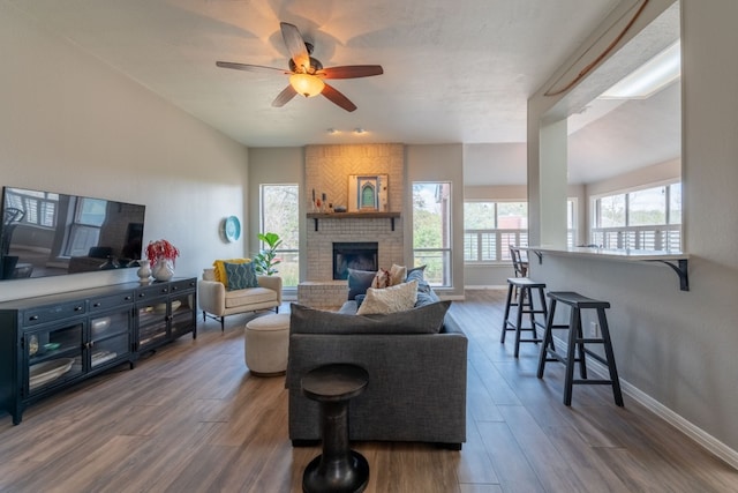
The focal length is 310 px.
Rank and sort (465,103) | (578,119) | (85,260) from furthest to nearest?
1. (578,119)
2. (465,103)
3. (85,260)

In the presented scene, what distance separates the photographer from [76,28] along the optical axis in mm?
2496

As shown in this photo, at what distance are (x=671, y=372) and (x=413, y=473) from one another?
183 cm

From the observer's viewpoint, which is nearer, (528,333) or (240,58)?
(240,58)

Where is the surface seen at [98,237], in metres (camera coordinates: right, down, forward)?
(-2.51, -0.09, 2.85)

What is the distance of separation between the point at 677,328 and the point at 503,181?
530 centimetres

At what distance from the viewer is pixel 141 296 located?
9.80 feet

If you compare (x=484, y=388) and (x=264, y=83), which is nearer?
(x=484, y=388)

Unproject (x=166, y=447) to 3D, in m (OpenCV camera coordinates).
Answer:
(-1.20, 1.19, 1.82)

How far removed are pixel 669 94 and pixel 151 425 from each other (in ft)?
20.8

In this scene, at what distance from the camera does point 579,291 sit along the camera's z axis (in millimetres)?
2893

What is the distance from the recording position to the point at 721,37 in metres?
1.67

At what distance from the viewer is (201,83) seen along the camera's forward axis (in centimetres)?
341

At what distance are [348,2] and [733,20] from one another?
87.4 inches

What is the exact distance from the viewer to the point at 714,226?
1.74 m

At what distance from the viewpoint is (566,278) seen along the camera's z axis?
308 cm

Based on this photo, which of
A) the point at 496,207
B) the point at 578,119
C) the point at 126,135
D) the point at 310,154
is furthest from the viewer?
the point at 496,207

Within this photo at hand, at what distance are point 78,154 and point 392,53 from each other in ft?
9.86

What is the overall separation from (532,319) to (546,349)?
30.9 inches

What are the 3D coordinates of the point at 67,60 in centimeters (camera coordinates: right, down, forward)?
(-262, -161, 267)

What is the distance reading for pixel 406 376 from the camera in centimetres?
178

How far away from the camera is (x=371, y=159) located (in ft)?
18.7
